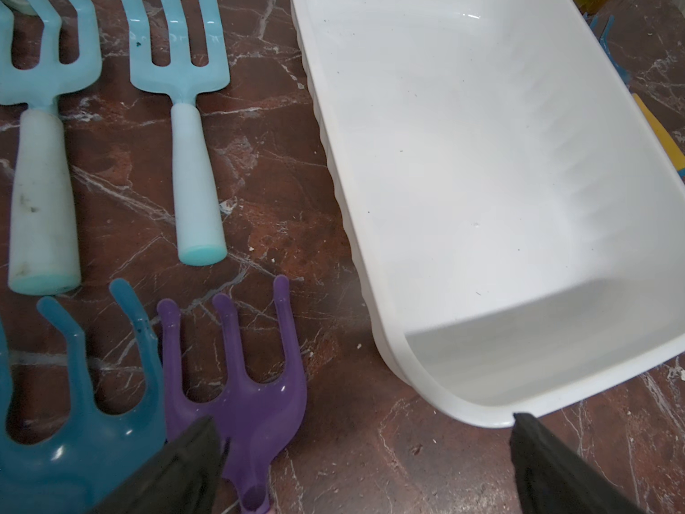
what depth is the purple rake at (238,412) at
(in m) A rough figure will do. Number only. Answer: 0.17
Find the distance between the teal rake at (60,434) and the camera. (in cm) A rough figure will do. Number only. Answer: 15
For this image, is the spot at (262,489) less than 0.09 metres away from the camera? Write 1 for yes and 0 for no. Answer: 0
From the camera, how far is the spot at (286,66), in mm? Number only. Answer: 261
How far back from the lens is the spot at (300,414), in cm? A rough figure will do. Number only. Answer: 17
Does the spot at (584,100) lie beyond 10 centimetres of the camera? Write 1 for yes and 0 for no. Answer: 1
